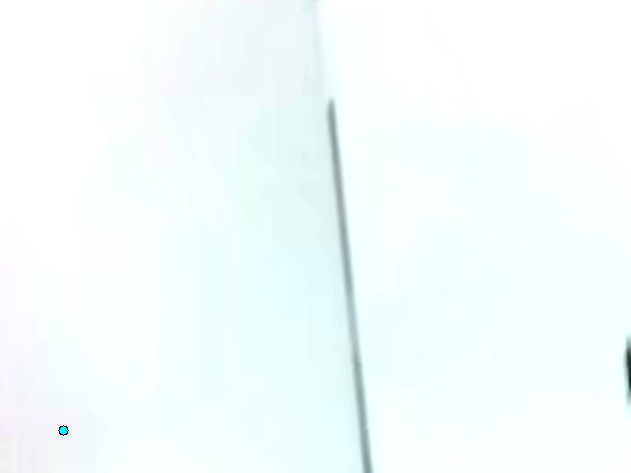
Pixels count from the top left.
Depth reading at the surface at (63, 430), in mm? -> 654 millimetres
